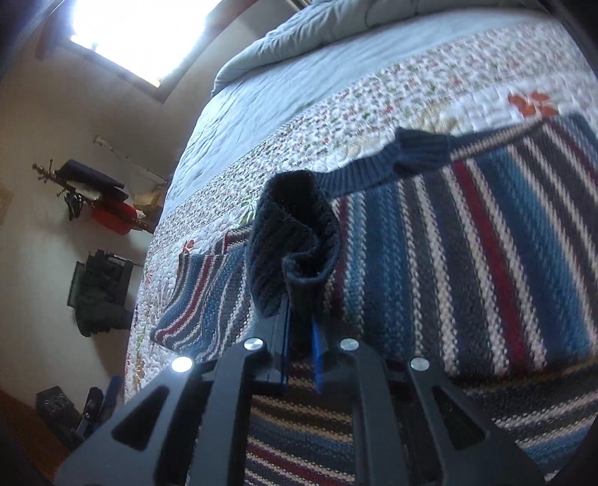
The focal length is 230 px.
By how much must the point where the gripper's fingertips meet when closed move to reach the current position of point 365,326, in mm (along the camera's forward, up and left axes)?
(16, -18, -43)

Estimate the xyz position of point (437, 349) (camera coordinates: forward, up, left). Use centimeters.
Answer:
(10.8, -6.1, -8.1)

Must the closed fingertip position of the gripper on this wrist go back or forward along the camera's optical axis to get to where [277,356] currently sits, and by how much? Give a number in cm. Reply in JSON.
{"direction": "back", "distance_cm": 5.4}

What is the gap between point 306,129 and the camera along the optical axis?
0.35 meters

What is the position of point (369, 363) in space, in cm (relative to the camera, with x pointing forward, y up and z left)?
(6.5, -3.8, -2.2)

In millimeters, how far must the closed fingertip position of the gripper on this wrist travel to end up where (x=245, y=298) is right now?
113

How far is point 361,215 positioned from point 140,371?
2.058 ft

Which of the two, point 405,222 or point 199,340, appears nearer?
point 405,222

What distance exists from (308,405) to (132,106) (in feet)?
8.31

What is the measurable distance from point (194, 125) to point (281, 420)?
7.545 ft

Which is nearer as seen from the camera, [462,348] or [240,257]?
[462,348]

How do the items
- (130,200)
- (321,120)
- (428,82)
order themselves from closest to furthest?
(428,82) → (321,120) → (130,200)

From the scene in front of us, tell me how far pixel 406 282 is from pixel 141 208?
2.54 metres

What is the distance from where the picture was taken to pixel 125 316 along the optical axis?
46.72 inches

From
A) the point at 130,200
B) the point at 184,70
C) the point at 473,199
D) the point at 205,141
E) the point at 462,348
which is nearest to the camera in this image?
the point at 462,348

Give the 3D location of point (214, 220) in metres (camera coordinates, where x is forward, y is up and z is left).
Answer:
(0.429, 0.051, 0.169)

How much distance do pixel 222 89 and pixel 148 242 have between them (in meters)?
1.71

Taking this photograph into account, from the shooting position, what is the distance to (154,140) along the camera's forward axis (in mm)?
1869

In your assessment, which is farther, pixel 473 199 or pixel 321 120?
pixel 321 120

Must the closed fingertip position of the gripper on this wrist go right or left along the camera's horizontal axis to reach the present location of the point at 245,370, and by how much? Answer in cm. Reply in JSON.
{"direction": "left", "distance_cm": 1.9}

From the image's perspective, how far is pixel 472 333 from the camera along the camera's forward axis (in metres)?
0.10

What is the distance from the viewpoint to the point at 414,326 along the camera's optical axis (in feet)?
0.41

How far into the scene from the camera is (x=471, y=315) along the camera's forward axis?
0.339 feet

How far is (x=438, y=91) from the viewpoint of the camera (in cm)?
18.8

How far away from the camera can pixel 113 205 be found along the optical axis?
1.54 meters

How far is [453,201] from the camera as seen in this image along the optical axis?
13.7 cm

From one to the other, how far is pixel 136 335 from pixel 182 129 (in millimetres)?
2006
